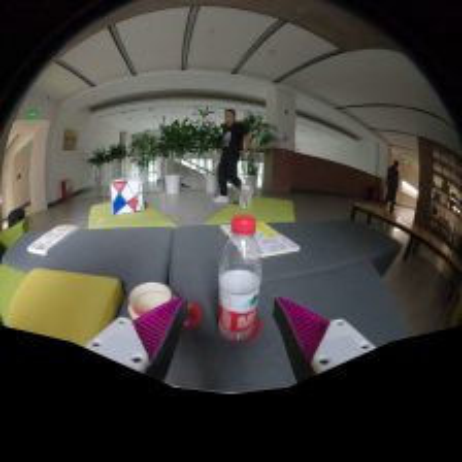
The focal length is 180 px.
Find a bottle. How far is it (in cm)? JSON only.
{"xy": [240, 273], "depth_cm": 23.5}
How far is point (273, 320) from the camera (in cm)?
34.8
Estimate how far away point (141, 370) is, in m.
0.06
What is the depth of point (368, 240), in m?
0.82
